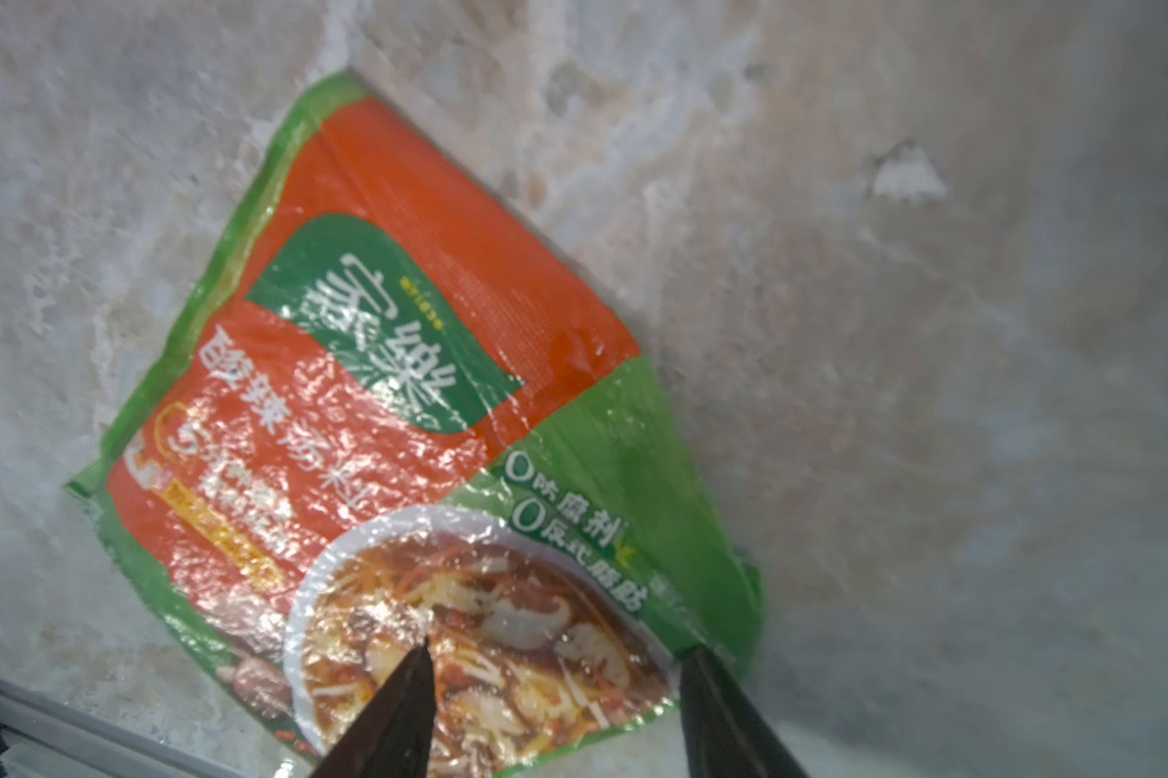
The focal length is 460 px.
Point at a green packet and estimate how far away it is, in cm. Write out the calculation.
Location: (394, 463)
Edge pixels: (196, 287), (650, 720)
Size in pixels = sqrt((650 - 196)**2 + (720 - 287)**2) = 627 px
Real size ~ 12.4 cm
Depth = focal length * real size / size in pixels = 460 * 12.4 / 627 = 9.1 cm
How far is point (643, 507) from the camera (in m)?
0.082
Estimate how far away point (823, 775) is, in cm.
9.5
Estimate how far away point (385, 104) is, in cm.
7.6
